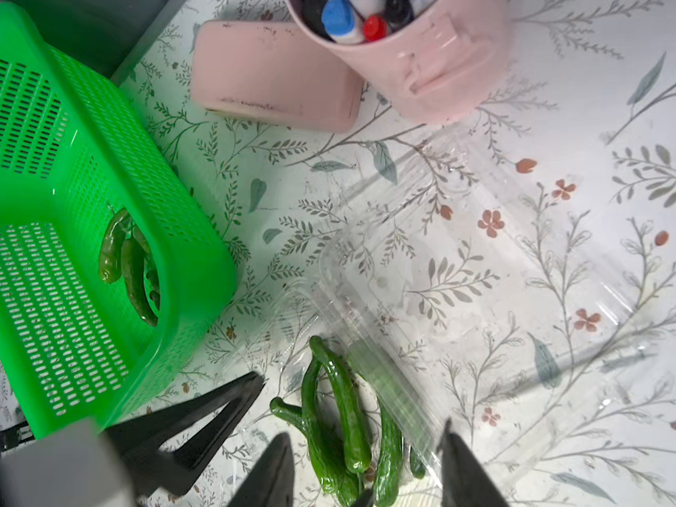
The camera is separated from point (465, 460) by 7.8 cm.
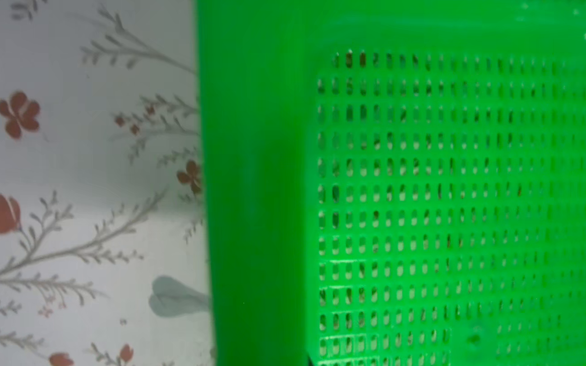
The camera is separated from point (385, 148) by 14.8 cm.
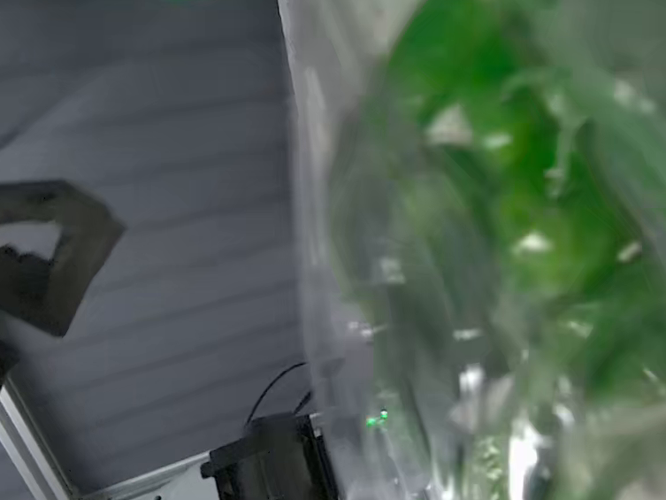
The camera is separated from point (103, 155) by 66.6 cm.
